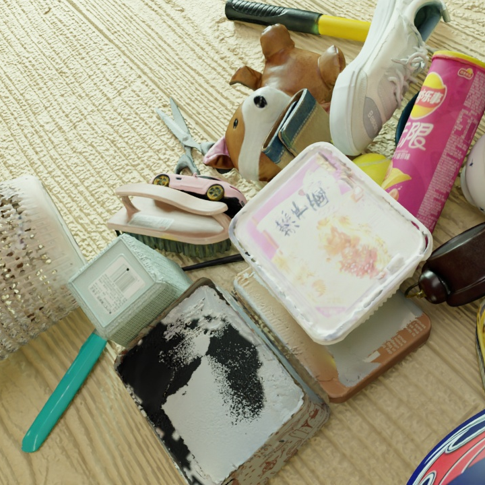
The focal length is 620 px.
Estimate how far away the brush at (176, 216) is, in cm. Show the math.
Edge pixels: (111, 217), (230, 249)
True size parallel to the image plane ~ 14.0 cm
Size in pixels = sqrt((230 - 111)**2 + (249 - 217)**2) = 123 px
Distance from the camera = focal length * true size / size in pixels = 620 * 14.0 / 123 = 70.6 cm
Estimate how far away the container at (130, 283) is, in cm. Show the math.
Edge pixels: (100, 336), (178, 264)
True size parallel to the image plane ~ 10.9 cm
Size in pixels = sqrt((178 - 100)**2 + (336 - 264)**2) = 106 px
Distance from the camera = focal length * true size / size in pixels = 620 * 10.9 / 106 = 63.8 cm
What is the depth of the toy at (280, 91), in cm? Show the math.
Edge pixels: (279, 24), (220, 172)
True size parallel to the image plane ~ 18.8 cm
Size in pixels = sqrt((279 - 220)**2 + (172 - 24)**2) = 159 px
Distance from the camera = focal length * true size / size in pixels = 620 * 18.8 / 159 = 73.3 cm
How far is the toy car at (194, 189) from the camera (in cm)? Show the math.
Edge pixels: (158, 174), (240, 209)
True size parallel to the image plane ~ 10.6 cm
Size in pixels = sqrt((240 - 158)**2 + (209 - 174)**2) = 89 px
Distance from the camera = focal length * true size / size in pixels = 620 * 10.6 / 89 = 73.8 cm
